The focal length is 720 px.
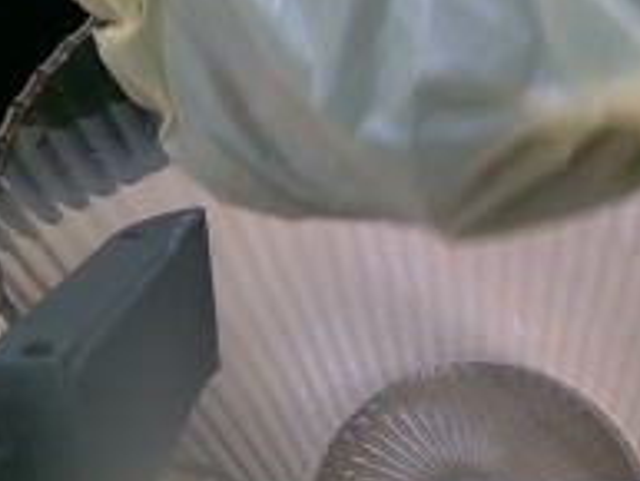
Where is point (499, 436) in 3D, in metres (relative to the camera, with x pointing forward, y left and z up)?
(0.354, -0.089, -0.097)

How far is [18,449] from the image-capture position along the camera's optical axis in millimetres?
70

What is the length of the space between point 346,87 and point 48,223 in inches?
3.79

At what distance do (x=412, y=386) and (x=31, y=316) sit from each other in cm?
32.2

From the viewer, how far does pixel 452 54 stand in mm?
103

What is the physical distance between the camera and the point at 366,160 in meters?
0.123

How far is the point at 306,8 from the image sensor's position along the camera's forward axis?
0.368 feet

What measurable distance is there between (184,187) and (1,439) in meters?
0.155

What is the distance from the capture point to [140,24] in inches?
6.07

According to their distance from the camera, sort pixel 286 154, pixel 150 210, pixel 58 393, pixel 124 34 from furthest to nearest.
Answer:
pixel 150 210
pixel 124 34
pixel 286 154
pixel 58 393

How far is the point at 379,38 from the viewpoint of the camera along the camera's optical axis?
0.108 m

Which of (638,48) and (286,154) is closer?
(638,48)

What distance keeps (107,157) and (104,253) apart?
0.119 m

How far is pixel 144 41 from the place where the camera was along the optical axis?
0.157 metres

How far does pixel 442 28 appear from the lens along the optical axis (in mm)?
103

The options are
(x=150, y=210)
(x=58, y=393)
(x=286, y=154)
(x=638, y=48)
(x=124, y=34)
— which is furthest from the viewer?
(x=150, y=210)

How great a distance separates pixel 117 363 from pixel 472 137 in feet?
0.202

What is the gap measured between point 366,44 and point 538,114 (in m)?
0.028

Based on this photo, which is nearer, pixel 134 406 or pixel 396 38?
pixel 134 406

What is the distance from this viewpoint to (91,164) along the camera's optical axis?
198 millimetres

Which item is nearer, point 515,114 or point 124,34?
point 515,114

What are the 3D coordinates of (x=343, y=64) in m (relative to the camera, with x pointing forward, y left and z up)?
(0.112, -0.004, 0.027)

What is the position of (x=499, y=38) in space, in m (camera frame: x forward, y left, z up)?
(0.101, -0.026, 0.030)
